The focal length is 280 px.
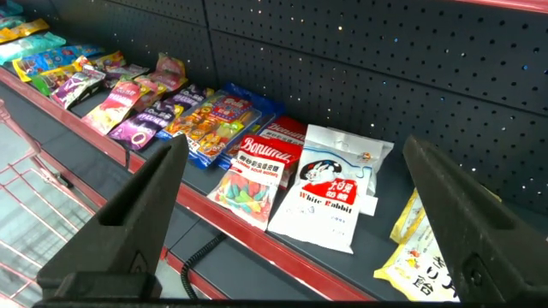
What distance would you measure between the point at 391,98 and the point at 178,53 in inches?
22.96

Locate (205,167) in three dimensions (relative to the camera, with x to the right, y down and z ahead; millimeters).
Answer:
(-134, 22, 550)

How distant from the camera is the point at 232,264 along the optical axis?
0.834m

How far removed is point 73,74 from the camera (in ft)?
2.751

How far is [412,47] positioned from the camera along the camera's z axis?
1.471 feet

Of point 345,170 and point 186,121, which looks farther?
point 186,121

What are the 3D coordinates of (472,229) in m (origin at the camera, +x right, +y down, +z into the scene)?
(0.057, 0.021, 0.082)

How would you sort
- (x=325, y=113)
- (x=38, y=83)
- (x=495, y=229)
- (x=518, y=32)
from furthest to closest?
(x=38, y=83)
(x=325, y=113)
(x=518, y=32)
(x=495, y=229)

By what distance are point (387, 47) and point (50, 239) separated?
46.40 inches

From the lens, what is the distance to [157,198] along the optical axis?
0.308 ft

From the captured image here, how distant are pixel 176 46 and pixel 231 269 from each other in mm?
653

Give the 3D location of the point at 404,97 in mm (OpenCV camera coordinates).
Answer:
(233, -106, 504)

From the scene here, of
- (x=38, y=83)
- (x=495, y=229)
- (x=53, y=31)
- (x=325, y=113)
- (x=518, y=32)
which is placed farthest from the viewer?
(x=53, y=31)

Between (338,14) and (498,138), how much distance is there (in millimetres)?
333

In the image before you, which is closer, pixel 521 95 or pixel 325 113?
pixel 521 95

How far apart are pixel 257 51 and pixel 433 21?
1.135 feet

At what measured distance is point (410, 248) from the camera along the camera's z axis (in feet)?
1.375

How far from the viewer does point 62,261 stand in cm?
6.7

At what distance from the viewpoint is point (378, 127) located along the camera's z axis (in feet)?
1.876

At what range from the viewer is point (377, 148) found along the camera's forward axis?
1.690 ft

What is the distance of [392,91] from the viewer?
0.511m

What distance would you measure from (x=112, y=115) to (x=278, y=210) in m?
0.487

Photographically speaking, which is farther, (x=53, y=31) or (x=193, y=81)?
(x=53, y=31)
